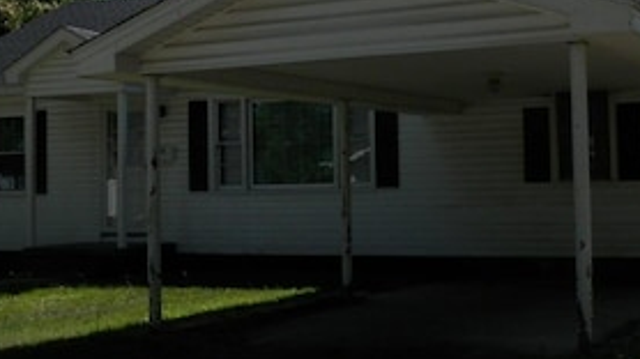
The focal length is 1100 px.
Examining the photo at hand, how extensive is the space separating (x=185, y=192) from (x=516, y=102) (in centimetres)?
551

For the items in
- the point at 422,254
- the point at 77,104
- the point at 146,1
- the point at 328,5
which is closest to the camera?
the point at 328,5

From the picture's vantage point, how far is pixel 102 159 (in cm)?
1798

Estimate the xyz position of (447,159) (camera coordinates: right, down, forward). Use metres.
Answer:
(1.76, -0.27, 14.99)

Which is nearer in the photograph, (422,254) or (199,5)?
(199,5)

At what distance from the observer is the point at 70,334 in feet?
34.0

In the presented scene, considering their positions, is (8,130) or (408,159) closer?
(408,159)

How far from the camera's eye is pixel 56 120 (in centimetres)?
1832

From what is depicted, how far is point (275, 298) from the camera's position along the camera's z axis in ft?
42.6

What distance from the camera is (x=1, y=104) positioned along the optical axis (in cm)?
1882

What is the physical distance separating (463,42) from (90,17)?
14088mm

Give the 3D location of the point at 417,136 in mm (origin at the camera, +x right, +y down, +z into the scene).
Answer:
(1371, -598, 15269)

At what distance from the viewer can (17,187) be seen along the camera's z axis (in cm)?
1884

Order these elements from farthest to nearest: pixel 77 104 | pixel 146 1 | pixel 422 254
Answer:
pixel 146 1 → pixel 77 104 → pixel 422 254

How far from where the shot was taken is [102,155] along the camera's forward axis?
17992 millimetres

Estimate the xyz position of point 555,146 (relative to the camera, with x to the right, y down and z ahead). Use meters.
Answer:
(3.04, -0.43, 14.01)

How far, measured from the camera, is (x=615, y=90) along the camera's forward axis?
13501 millimetres

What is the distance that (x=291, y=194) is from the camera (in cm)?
1618

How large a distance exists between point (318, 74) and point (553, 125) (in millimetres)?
4241

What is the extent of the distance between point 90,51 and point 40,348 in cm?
265

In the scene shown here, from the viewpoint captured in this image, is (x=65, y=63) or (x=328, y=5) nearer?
(x=328, y=5)

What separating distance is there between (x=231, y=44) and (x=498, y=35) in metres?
2.47

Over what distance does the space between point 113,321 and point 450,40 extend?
16.2 feet
